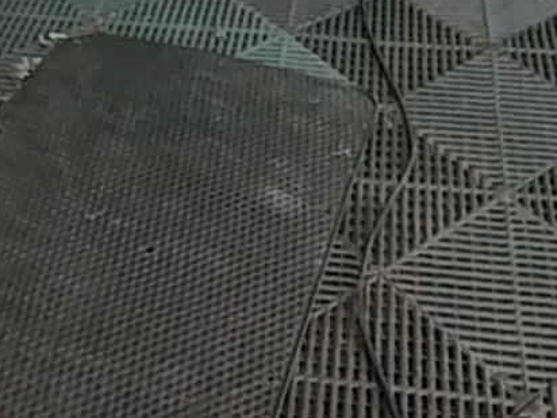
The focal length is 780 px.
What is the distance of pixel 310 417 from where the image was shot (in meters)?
0.70

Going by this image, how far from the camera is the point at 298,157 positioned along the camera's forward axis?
90.7cm

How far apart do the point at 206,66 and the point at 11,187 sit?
1.009 feet

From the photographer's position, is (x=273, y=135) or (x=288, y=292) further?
(x=273, y=135)

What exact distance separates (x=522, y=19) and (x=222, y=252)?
23.61 inches

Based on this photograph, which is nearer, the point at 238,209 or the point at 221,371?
the point at 221,371

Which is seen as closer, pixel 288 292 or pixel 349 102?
pixel 288 292

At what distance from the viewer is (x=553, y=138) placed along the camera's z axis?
972mm

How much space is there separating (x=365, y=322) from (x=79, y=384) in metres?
0.29

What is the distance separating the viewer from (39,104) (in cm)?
97.2

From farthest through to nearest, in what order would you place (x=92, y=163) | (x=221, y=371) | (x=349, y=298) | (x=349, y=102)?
1. (x=349, y=102)
2. (x=92, y=163)
3. (x=349, y=298)
4. (x=221, y=371)

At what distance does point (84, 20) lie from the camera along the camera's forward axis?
1.13 m

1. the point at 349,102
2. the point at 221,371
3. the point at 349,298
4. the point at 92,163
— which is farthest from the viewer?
the point at 349,102

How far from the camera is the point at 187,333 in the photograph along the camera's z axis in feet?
2.45

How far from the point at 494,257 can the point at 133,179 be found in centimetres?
40.7

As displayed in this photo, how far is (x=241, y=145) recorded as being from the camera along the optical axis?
918 millimetres

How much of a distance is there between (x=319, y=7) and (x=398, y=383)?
625 mm

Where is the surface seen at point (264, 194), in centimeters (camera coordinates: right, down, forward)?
(-1.6, -1.5, 86.7)

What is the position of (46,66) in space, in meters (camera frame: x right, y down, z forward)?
(-0.307, -0.186, 1.037)

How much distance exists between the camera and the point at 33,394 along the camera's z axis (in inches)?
27.35

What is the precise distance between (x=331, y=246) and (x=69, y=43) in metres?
0.50

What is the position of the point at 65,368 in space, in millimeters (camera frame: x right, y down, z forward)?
(-201, 150, 713)

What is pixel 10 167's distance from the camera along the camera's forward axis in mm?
894
